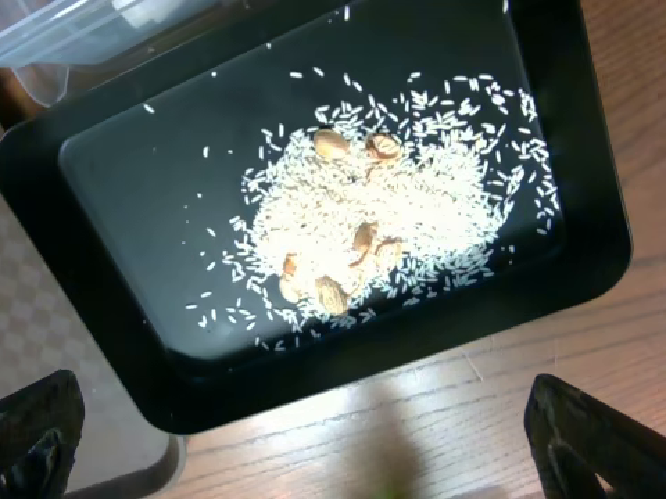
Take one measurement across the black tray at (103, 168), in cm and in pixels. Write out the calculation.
Physical size ≈ 26.8 cm
Edge pixels: (59, 278), (596, 96)
Size in pixels = √((596 − 59)² + (278 − 96)²) = 567 px
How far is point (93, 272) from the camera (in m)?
0.252
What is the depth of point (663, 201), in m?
0.246
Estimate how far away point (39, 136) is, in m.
0.223
